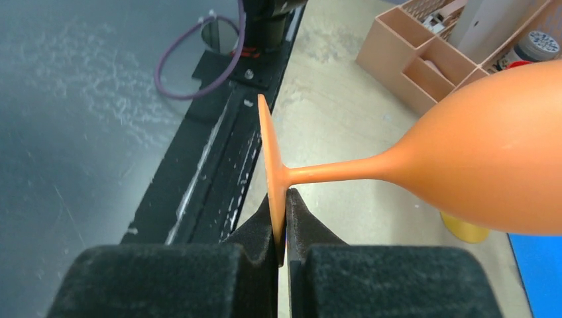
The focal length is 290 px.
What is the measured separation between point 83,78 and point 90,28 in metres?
0.105

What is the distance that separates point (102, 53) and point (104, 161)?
0.186 metres

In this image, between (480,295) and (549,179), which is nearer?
(480,295)

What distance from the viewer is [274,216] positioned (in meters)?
0.095

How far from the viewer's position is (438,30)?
56.8 centimetres

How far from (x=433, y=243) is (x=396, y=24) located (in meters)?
0.353

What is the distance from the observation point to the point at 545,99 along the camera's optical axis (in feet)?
0.335

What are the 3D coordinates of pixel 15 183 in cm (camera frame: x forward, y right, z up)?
(31.8, -30.2, -2.2)

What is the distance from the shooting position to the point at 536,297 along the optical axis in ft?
1.188

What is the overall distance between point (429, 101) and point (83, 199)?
0.495 metres

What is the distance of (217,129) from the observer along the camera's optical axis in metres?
0.398

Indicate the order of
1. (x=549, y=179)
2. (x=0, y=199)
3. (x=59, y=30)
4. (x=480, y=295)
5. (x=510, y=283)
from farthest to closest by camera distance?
(x=59, y=30), (x=510, y=283), (x=0, y=199), (x=549, y=179), (x=480, y=295)

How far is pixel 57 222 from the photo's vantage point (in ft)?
1.003

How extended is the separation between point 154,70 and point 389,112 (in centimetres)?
37.5

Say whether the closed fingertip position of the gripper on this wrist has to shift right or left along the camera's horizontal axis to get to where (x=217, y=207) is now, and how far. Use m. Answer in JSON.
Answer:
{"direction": "left", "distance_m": 0.082}

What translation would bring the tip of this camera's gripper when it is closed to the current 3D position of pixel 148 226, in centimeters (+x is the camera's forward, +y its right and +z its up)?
(17.1, -15.2, -5.5)

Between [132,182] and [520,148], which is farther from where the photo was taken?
[132,182]

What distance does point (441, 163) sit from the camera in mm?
114

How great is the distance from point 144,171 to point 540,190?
362mm

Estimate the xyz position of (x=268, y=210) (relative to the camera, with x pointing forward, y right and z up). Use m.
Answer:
(0.109, -0.007, -0.018)

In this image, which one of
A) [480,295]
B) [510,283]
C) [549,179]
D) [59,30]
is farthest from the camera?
[59,30]

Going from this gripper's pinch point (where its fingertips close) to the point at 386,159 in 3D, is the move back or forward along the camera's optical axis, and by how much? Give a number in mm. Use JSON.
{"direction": "back", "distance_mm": 24}

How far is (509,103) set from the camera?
0.106 metres

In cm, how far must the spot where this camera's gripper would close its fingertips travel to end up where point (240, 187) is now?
22.5

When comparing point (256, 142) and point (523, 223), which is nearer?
point (523, 223)

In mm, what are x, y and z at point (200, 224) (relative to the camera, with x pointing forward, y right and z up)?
(334, -100, -71)

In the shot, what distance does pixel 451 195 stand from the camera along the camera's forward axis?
11.7 centimetres
